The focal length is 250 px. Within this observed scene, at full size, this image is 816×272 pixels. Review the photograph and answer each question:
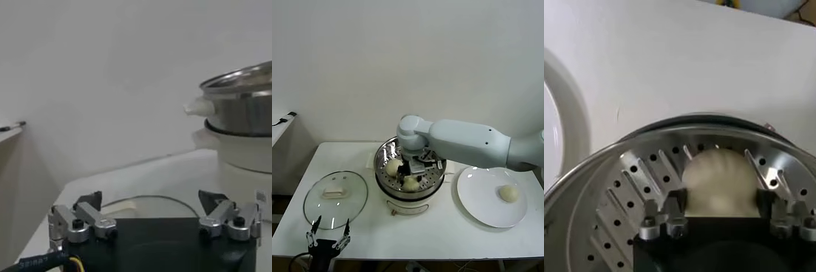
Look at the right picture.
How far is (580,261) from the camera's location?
26.7 centimetres

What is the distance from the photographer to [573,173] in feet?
0.594

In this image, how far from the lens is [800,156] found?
16.4 centimetres

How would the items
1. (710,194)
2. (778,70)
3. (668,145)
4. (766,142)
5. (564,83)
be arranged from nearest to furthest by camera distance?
(766,142) → (710,194) → (668,145) → (778,70) → (564,83)

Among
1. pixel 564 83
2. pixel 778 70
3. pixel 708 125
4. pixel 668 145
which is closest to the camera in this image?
pixel 708 125

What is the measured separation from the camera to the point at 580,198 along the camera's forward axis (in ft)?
0.811

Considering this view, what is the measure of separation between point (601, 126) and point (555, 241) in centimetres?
19.5

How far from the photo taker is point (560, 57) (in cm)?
38.7

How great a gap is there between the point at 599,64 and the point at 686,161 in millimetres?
228

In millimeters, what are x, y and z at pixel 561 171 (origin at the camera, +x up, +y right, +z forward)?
(-53, -174, 387)

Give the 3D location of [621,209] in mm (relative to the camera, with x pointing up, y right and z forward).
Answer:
(-75, -58, 259)

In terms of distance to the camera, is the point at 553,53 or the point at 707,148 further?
the point at 553,53

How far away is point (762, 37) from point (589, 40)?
0.846ft

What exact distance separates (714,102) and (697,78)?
0.043m

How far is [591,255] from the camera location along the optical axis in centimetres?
27.1

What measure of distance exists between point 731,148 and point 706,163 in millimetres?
32

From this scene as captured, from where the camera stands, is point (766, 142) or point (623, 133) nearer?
point (766, 142)

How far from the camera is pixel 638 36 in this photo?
37.1 cm

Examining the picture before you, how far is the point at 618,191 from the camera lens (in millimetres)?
256

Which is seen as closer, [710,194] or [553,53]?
[710,194]

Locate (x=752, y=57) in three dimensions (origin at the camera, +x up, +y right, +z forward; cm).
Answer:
(11.8, 11.0, 36.2)

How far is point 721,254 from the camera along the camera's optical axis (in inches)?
5.00

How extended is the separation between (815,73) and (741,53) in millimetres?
120
